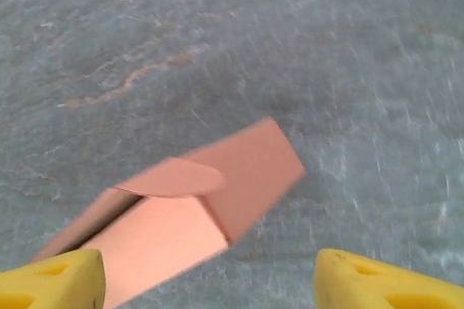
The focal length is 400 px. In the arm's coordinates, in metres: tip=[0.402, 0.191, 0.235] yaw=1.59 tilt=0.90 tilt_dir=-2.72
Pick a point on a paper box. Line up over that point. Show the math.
Paper box: pixel (181, 212)
Where the gripper would land: (349, 264)
Error right in the image: about -0.050 m
Error up in the image: about 0.023 m
Image right, in the arm's axes = (cos(yaw), sin(yaw)) = (cos(1.59), sin(1.59)) = (-0.019, 1.000)
Image up, in the arm's axes = (-sin(yaw), cos(yaw)) = (-1.000, -0.019)
Move = error right * image right + error up * image up = -0.050 * (-0.019, 1.000) + 0.023 * (-1.000, -0.019) = (-0.022, -0.050) m
Goal = tip + move = (0.402, 0.191) + (-0.022, -0.050) = (0.380, 0.141) m
Distance to move = sqrt((-0.022)^2 + (-0.050)^2) = 0.055 m
Lined up before the move (within 0.02 m)? 0.055 >= 0.02, so no
